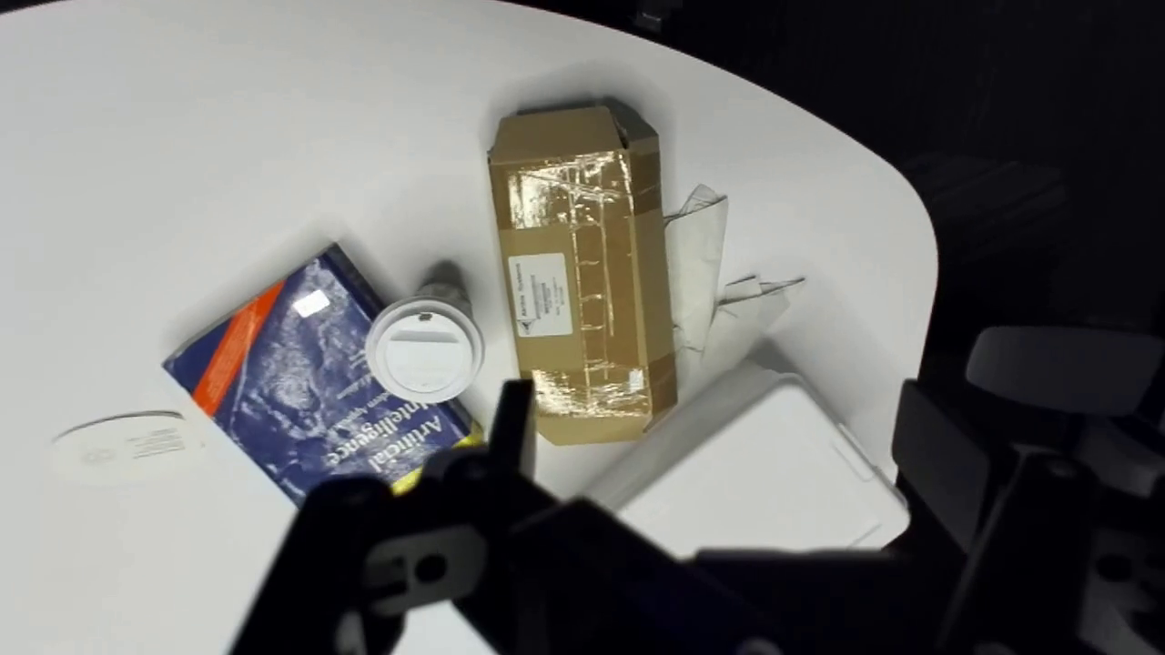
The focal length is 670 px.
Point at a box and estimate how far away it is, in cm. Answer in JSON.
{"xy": [572, 157], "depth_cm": 54.7}
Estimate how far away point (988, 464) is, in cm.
12.5
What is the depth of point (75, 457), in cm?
66.6
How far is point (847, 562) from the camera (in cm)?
9.5
